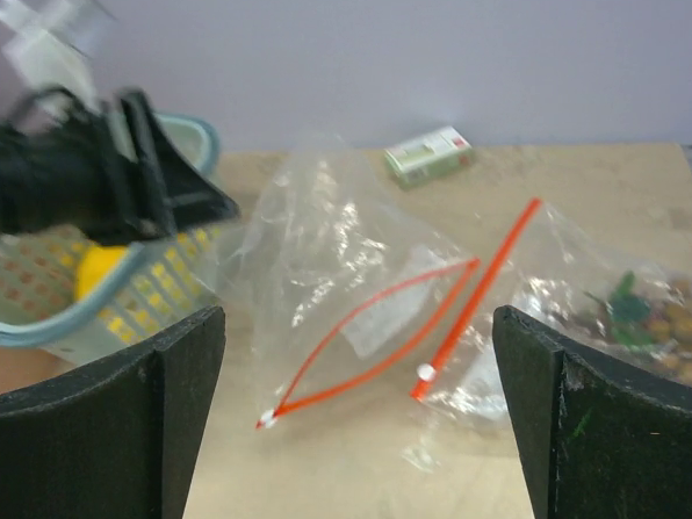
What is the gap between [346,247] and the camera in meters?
0.594

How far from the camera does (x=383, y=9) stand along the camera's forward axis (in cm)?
55.3

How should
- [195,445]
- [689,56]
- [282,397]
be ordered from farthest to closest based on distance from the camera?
[689,56] > [282,397] > [195,445]

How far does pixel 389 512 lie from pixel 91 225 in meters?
0.344

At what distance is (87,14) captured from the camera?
293 mm

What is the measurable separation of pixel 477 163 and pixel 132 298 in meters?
0.488

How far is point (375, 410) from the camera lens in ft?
1.530

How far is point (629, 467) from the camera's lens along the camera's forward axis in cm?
7.2

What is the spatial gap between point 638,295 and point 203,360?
0.508m

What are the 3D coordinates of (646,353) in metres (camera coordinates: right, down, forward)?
(0.282, 0.088, 0.412)

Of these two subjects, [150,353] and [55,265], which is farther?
[55,265]

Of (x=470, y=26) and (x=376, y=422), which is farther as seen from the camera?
(x=470, y=26)

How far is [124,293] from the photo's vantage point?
1.398 feet

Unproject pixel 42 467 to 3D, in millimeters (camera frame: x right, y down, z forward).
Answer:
(-44, 30, 66)

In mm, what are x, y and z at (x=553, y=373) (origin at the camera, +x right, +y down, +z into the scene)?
(47, 26, 101)

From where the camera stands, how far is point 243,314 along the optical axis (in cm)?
56.2

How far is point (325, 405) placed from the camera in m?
0.478

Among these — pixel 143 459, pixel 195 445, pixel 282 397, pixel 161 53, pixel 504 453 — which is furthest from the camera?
pixel 161 53

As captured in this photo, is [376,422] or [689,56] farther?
[689,56]

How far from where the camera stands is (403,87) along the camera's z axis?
2.081ft

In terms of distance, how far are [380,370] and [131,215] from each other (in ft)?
0.985

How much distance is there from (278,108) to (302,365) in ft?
1.292

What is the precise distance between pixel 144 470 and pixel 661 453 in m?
0.095
